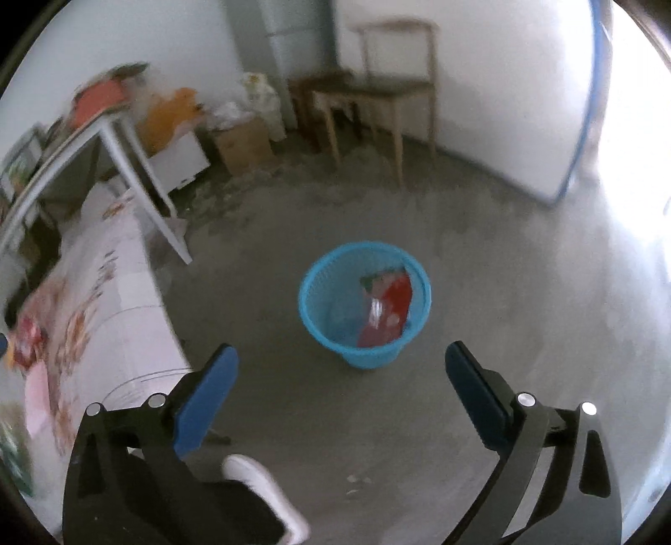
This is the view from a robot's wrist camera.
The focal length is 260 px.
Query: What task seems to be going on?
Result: Possibly putting items into a basket.
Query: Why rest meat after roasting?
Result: So it keeps more of its juices.
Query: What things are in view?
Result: A blue basket with a red packet in it, a chair, a table, boxes, a patterned cloth, a white shoe and gripper jaws.
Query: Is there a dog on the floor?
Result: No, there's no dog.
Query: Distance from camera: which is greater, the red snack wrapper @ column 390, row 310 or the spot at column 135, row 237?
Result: the red snack wrapper @ column 390, row 310
